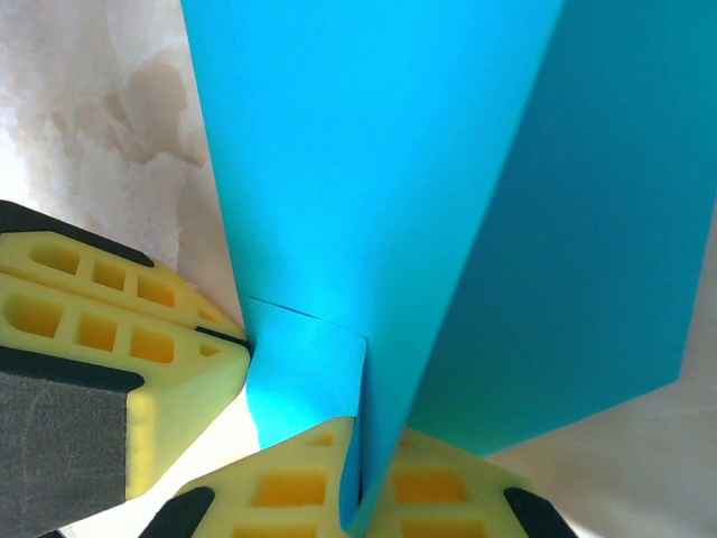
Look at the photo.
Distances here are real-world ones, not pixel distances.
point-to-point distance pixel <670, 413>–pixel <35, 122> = 8.2 inches
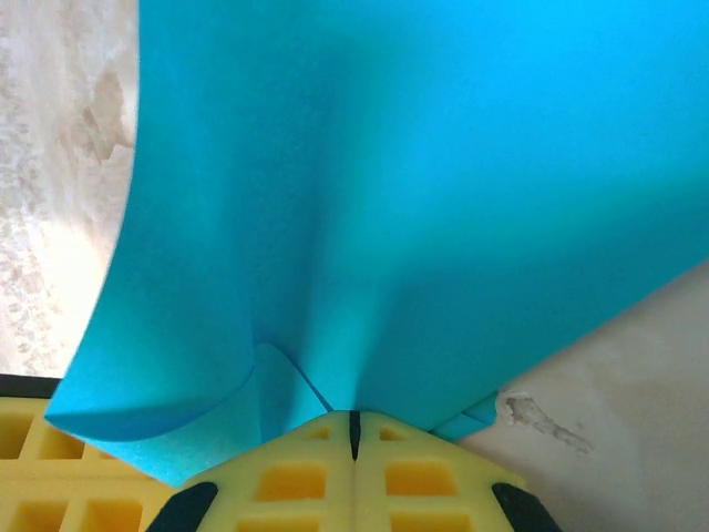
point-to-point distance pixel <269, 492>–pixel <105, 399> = 1.4 inches
